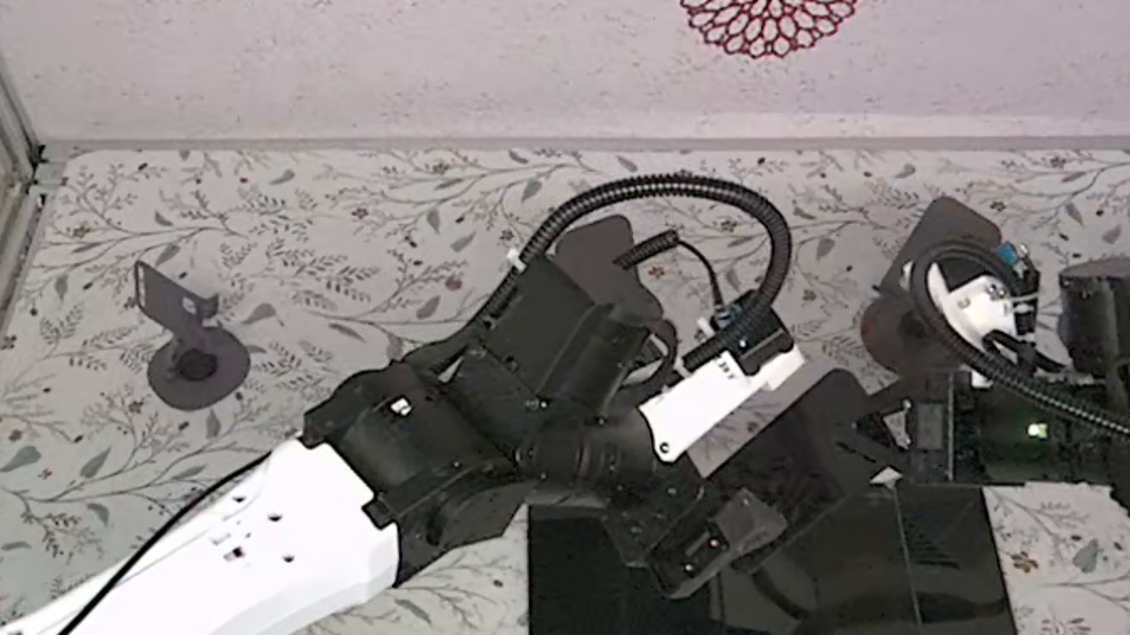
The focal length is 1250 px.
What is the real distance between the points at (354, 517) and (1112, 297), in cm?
40.0
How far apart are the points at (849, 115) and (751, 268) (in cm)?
23.7
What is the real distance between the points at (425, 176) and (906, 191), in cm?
46.8
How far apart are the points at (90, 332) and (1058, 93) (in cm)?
95.3
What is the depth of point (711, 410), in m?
0.642
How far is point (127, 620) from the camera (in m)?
0.460
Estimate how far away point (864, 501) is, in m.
0.983
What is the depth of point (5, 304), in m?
1.144
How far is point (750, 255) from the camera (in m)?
1.161
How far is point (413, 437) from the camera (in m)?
0.531
